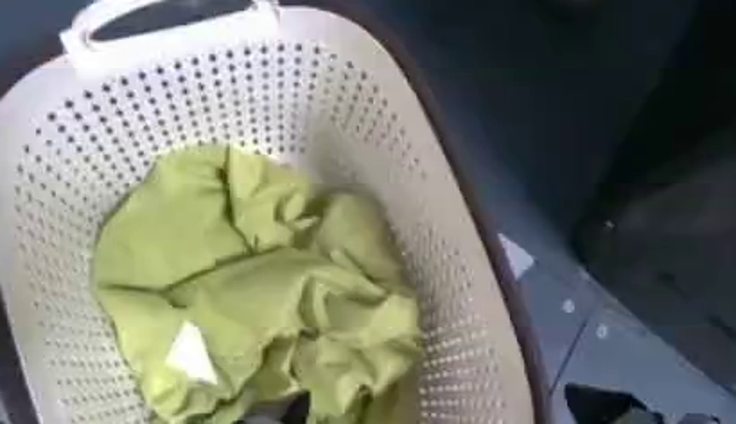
distance the surface at (182,317) and the surface at (562,362)
=> 0.362m.
Estimate depth: the surface at (532,295).
=> 0.585m.
Estimate the distance from the camera to the surface at (2,335).
=> 0.316m.
